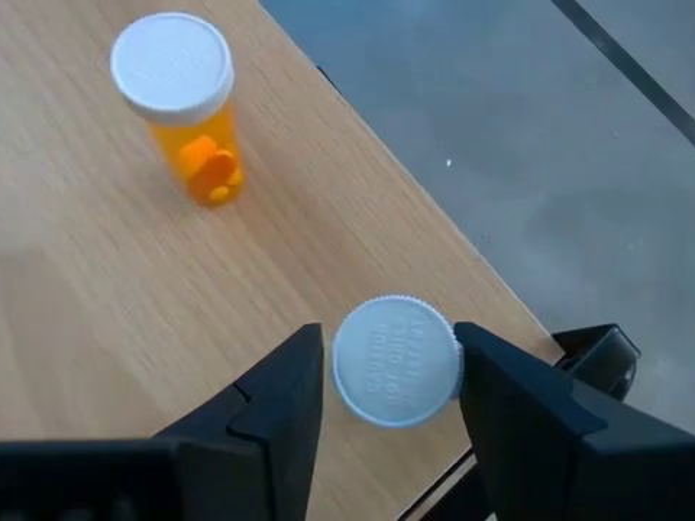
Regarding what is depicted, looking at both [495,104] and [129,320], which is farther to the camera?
[495,104]

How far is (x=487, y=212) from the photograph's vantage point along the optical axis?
99.3cm

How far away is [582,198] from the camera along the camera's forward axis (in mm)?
1034

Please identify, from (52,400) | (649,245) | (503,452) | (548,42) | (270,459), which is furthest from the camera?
(548,42)

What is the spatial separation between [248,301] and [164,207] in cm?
4.3

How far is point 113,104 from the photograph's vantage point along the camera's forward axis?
166 millimetres

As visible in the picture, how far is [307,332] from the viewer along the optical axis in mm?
99

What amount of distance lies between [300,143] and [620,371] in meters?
0.127

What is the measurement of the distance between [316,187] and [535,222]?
934 millimetres

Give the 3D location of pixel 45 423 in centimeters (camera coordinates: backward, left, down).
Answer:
(-13.8, 9.0, 4.8)

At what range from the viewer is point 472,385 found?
92mm

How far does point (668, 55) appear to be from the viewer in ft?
3.783

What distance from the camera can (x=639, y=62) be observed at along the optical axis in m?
1.138

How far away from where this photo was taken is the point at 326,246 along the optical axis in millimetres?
163

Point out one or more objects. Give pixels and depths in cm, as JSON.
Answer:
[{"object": "upright white-capped bottle", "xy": [396, 361], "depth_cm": 9.3}]

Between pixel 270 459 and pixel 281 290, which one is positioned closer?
pixel 270 459

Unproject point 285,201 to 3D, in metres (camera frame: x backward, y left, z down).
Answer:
(-0.165, 0.022, -0.021)

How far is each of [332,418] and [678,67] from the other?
1400 millimetres
